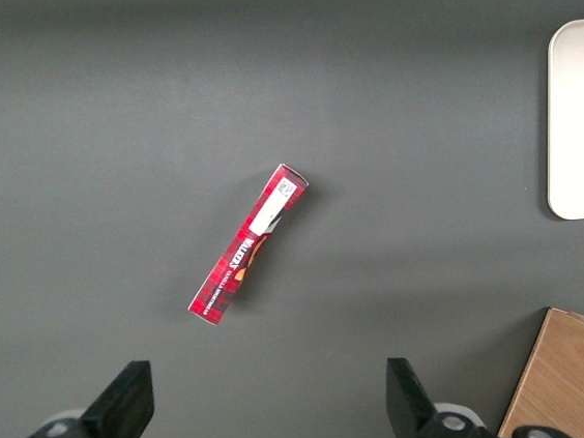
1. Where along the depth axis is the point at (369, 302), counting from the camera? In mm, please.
About 577 mm
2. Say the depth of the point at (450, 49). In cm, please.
About 53.3 cm
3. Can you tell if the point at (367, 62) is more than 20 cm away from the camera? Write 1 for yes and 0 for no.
1
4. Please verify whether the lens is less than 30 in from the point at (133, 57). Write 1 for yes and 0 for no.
1
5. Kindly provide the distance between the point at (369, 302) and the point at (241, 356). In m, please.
About 0.203 m
